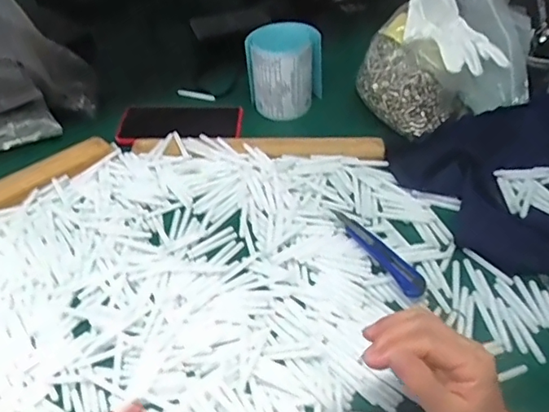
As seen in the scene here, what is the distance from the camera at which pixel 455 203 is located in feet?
1.947

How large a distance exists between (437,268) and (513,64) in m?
0.277

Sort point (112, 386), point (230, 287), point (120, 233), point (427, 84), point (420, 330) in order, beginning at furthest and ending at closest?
point (427, 84)
point (120, 233)
point (230, 287)
point (112, 386)
point (420, 330)

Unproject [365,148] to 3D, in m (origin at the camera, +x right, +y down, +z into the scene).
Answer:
(0.115, -0.073, 0.677)

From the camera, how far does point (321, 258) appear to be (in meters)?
0.554

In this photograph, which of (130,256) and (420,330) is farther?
(130,256)

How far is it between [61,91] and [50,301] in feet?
1.116

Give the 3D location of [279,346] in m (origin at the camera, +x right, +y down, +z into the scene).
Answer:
(0.005, 0.128, 0.487)

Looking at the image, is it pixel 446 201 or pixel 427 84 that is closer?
pixel 446 201

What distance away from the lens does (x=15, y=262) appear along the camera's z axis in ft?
1.839

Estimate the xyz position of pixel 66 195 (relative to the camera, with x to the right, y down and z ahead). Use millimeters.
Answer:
(-246, -13, 633)

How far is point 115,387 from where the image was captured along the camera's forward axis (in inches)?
18.36

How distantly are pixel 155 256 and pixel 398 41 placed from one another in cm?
40.3

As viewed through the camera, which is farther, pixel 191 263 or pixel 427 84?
pixel 427 84

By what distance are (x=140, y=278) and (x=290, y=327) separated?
16.2cm

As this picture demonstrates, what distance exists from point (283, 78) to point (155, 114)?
0.591 ft

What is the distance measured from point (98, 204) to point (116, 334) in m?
0.183

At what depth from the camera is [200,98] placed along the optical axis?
78.3 centimetres

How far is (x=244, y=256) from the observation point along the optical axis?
0.572 metres

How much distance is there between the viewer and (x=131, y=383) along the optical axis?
0.466 m

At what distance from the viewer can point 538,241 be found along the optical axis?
56.8 centimetres

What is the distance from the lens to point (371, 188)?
629 mm

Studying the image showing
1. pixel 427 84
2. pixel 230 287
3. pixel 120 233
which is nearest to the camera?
pixel 230 287
